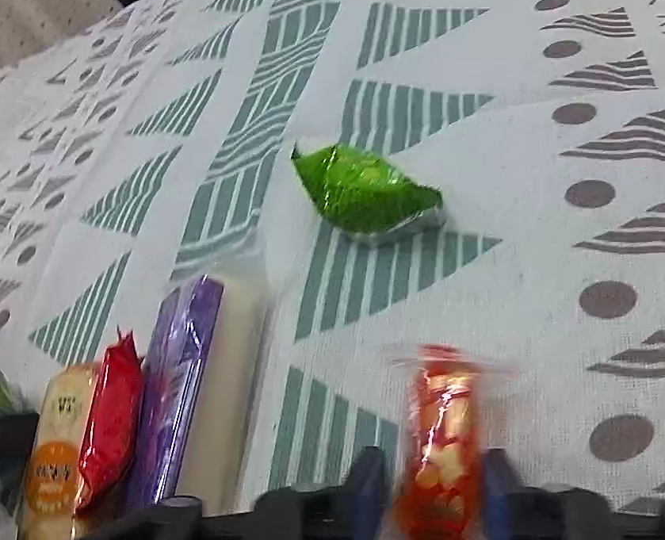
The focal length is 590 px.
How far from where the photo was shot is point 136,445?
0.617 ft

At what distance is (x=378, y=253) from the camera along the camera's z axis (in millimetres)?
224

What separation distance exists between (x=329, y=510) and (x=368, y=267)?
0.430 ft

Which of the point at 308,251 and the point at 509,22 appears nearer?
the point at 308,251

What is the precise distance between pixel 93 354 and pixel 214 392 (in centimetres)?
10.3

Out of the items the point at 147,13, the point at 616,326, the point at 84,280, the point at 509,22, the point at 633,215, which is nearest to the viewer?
the point at 616,326

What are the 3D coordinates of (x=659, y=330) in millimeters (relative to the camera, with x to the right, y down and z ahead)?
(98, 17, 158)

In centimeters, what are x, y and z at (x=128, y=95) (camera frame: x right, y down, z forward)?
(-16.7, -14.0, 44.2)

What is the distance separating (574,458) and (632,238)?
3.17 inches

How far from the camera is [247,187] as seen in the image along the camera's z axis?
0.28 m

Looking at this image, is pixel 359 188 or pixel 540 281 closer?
pixel 540 281

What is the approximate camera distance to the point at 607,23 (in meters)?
0.25

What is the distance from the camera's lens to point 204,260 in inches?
10.49

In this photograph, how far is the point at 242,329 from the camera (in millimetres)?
210

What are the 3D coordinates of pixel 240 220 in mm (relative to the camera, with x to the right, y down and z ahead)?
(-43, -23, 272)

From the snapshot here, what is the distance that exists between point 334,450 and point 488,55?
20.2cm

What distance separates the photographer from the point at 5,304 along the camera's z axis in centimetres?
33.3

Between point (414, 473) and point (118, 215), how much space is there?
26.1cm

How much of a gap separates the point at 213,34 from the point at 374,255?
307 millimetres

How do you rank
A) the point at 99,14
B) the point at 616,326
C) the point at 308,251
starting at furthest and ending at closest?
the point at 99,14 > the point at 308,251 > the point at 616,326

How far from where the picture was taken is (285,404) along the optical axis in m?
0.20

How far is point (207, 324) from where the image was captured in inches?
7.72

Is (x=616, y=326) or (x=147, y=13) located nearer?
(x=616, y=326)
